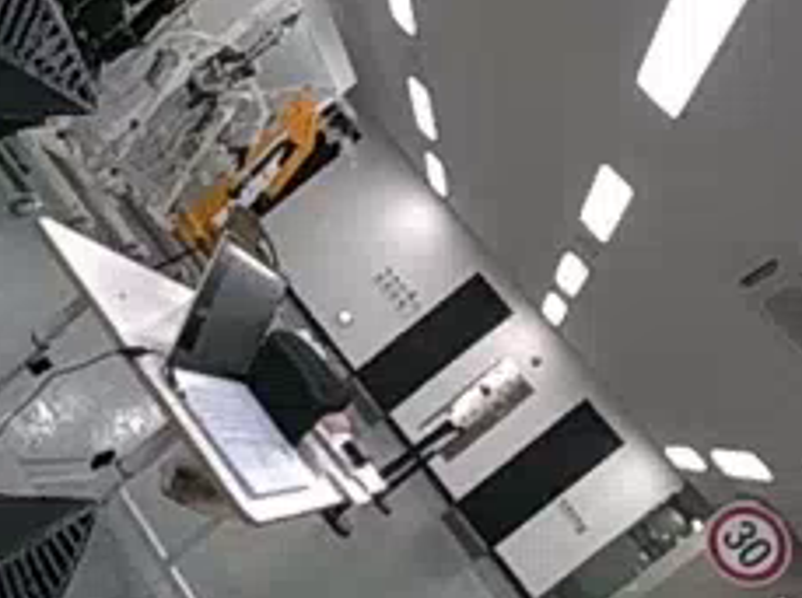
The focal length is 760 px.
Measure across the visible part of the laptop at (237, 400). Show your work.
True size ≈ 37.2 cm
Edge pixels: (216, 255), (251, 493)
Size in the image = sqrt((251 - 216)^2 + (493 - 255)^2) = 241 px
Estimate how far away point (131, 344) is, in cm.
112.0
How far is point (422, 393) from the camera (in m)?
8.806
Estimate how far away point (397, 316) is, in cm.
873.0
